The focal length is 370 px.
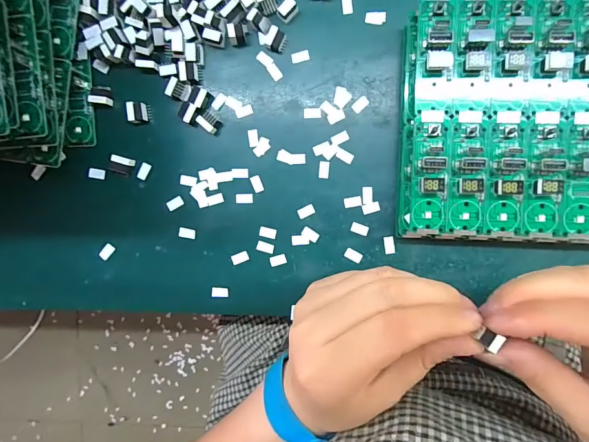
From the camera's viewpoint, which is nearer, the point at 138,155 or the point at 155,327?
the point at 138,155

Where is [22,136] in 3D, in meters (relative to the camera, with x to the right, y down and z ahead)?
(-0.163, -0.051, 0.234)

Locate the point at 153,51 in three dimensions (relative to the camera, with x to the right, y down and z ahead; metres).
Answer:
(-0.093, -0.112, 0.253)

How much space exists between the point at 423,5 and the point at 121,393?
3.893 feet

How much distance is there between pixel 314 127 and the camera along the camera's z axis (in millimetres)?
253

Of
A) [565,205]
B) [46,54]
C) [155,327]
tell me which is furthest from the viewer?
[155,327]

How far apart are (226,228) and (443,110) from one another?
0.160 meters

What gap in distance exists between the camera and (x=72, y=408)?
1.096 metres

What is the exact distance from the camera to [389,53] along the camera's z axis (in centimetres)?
24.5

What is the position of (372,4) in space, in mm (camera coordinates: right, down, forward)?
(52, -143, 243)

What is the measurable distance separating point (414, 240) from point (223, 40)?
0.185 m

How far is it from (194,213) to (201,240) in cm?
2.0

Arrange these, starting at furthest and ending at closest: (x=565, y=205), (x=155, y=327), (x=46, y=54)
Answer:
(x=155, y=327)
(x=46, y=54)
(x=565, y=205)

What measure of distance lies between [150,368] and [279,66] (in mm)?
1023

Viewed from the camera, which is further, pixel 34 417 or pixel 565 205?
pixel 34 417

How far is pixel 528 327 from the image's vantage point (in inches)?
5.79

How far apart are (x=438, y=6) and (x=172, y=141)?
189mm

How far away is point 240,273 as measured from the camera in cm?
26.7

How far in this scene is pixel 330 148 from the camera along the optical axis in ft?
0.830

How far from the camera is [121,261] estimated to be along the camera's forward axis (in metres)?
0.278

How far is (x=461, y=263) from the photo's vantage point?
0.247 metres

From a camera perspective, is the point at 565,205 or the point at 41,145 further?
the point at 41,145

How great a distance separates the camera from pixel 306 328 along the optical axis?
0.171m
